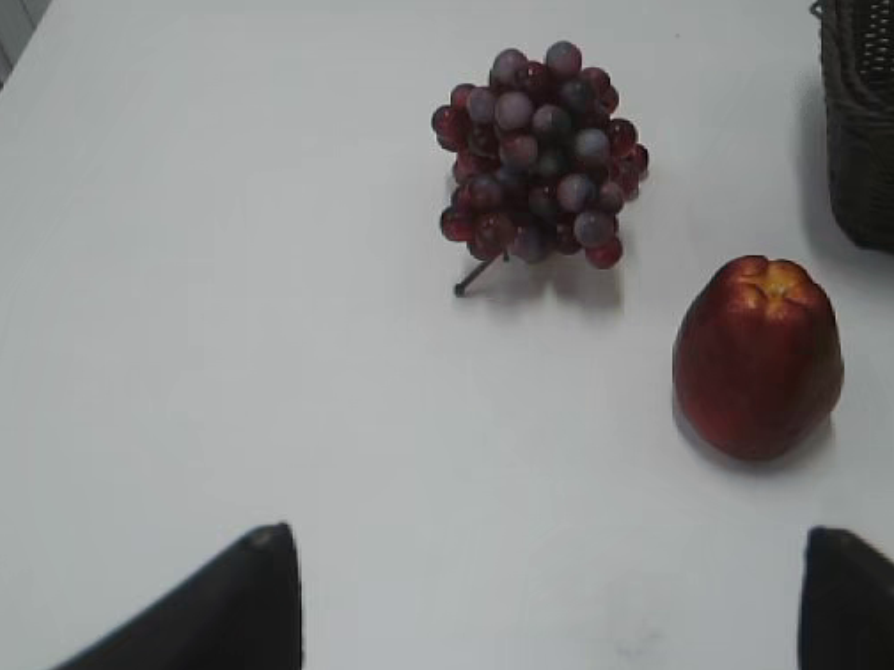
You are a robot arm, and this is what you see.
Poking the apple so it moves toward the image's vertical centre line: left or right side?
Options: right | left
right
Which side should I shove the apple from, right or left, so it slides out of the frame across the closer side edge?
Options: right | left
left
